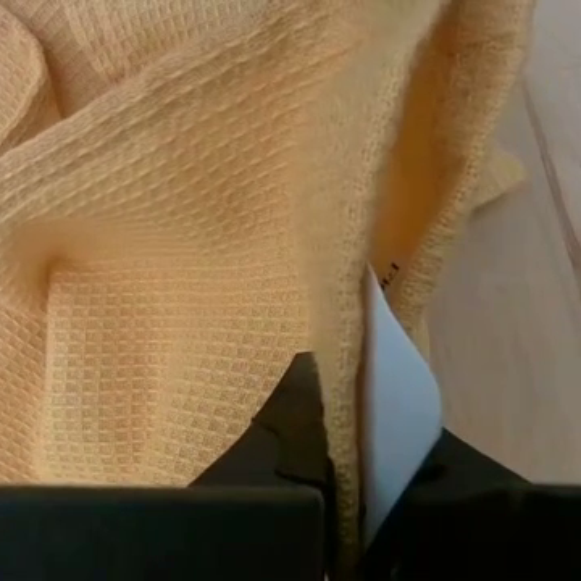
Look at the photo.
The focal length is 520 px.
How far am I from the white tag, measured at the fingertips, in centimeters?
4.0 cm
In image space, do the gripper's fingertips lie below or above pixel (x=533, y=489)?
Above
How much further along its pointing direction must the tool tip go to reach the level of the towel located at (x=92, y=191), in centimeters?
3.1 cm
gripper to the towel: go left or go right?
Left
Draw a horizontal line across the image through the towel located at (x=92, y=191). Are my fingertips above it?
No
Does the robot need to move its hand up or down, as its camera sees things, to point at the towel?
Up
